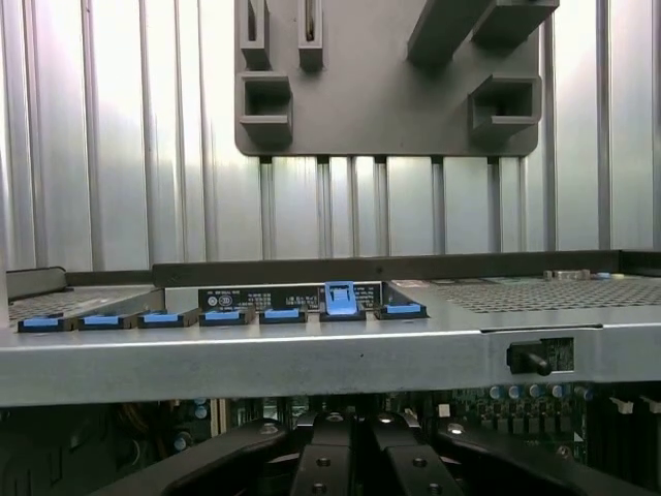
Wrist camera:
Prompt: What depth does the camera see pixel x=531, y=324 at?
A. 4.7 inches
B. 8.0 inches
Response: A.

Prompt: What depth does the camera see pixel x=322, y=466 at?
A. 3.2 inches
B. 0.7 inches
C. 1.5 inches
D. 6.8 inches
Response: A.

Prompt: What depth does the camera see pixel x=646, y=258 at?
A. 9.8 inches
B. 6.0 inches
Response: A.

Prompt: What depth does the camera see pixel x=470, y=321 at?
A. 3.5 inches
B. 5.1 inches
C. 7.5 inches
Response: B.

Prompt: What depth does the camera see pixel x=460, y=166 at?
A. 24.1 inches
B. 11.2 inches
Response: B.

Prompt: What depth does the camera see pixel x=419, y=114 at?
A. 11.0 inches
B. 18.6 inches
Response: A.

